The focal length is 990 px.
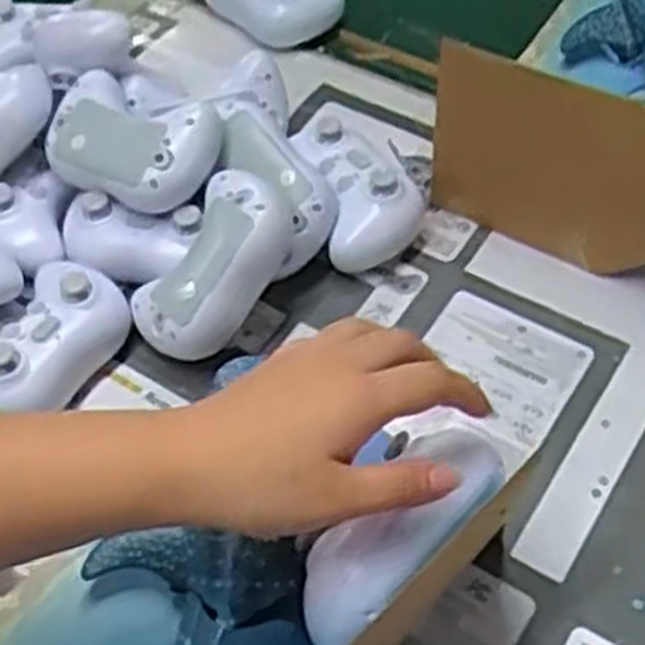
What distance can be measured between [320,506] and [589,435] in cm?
24.1

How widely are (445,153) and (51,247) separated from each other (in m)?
0.254

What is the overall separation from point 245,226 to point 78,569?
0.664 feet

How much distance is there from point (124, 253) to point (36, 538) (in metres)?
0.290

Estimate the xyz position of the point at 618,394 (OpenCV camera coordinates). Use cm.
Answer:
(16.7, 4.1, 56.2)

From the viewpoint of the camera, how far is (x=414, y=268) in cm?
62.5

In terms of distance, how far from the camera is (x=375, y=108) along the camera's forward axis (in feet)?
2.341

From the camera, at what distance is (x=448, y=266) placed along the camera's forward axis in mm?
630

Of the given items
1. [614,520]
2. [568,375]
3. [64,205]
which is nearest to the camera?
[614,520]

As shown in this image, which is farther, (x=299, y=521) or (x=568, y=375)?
(x=568, y=375)

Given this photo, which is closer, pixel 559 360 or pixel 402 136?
pixel 559 360

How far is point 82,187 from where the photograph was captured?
613mm

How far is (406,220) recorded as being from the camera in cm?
61.1

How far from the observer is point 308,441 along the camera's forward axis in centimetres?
35.5

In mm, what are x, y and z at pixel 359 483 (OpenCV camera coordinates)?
(13, 57, 355)

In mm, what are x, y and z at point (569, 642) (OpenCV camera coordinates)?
(117, 152, 472)

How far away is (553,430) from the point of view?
55.0cm

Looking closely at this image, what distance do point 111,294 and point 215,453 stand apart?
0.819ft

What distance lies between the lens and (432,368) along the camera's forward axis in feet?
1.258

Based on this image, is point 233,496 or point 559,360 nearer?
point 233,496

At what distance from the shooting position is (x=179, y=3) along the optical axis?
0.827m

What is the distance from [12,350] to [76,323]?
0.039 meters

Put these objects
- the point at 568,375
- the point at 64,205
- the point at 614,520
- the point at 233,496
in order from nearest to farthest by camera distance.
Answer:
the point at 233,496, the point at 614,520, the point at 568,375, the point at 64,205
